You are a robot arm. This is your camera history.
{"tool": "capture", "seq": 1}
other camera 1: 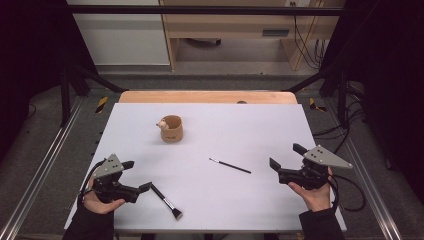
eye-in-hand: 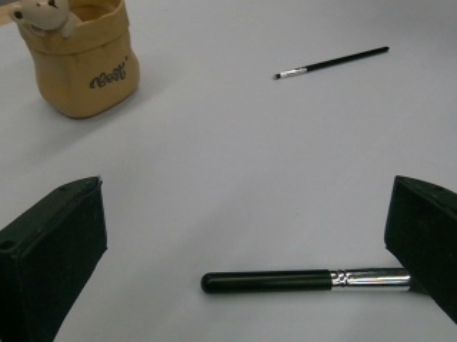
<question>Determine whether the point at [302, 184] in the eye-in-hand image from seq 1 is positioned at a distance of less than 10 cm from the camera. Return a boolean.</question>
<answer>False</answer>
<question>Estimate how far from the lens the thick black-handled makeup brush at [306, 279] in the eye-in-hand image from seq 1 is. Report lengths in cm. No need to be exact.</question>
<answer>18</answer>
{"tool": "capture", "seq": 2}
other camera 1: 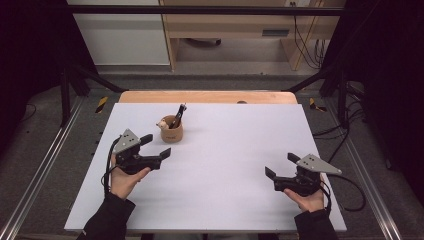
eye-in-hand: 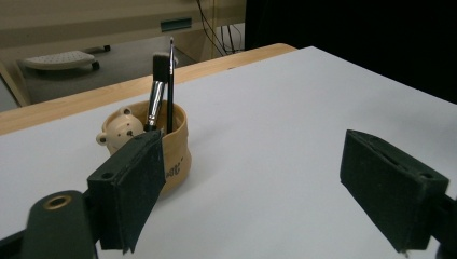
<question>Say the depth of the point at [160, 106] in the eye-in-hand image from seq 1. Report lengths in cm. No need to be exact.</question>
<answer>27</answer>
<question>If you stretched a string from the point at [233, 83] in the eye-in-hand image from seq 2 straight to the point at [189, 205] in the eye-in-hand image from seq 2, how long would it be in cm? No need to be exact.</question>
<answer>27</answer>
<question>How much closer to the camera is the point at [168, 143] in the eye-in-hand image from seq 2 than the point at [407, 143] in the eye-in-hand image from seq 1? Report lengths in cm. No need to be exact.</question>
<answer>5</answer>
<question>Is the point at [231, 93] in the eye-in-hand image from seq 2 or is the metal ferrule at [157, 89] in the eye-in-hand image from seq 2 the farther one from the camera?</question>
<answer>point at [231, 93] in the eye-in-hand image from seq 2</answer>
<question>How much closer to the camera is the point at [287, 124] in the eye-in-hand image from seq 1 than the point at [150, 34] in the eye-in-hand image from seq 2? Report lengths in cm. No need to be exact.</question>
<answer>114</answer>
